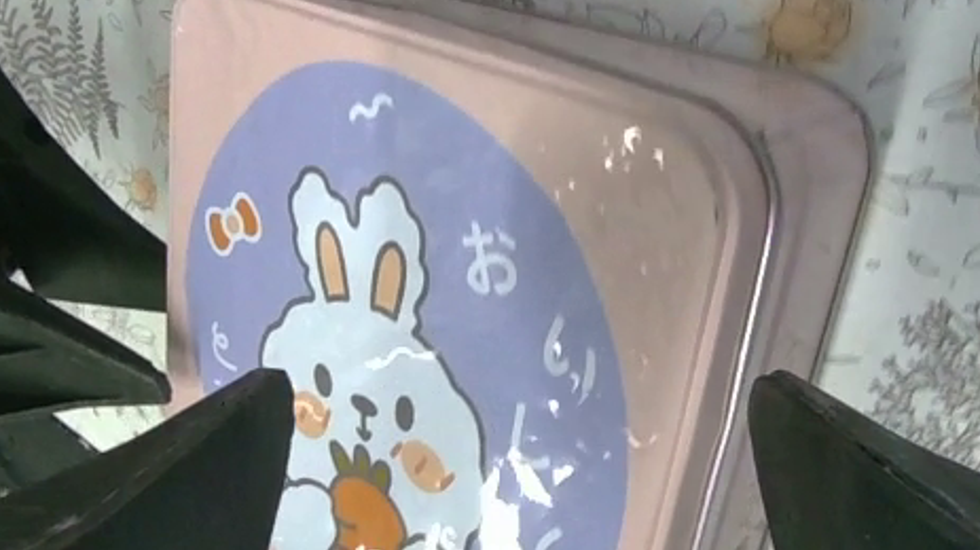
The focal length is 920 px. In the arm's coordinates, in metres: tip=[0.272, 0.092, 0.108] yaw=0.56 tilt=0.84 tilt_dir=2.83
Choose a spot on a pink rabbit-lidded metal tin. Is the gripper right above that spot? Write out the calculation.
Pink rabbit-lidded metal tin: pixel (513, 212)
Spot straight below the gripper: (633, 328)
Error right in the picture ≈ -0.031 m
Error up in the picture ≈ 0.019 m
Picture right, in the arm's axes = (cos(yaw), sin(yaw)) = (cos(0.56), sin(0.56)) = (0.847, 0.531)
Picture up, in the arm's axes = (-sin(yaw), cos(yaw)) = (-0.531, 0.847)
Move = error right × picture right + error up × picture up = -0.031 × (0.847, 0.531) + 0.019 × (-0.531, 0.847) = (-0.036, 0.000) m
Goal = tip + move = (0.272, 0.092) + (-0.036, 0.000) = (0.236, 0.092) m
Distance to move = √((-0.036)² + 0.000²) = 0.036 m
Lined up (within 0.02 m)? 0.036 ≥ 0.02, so no
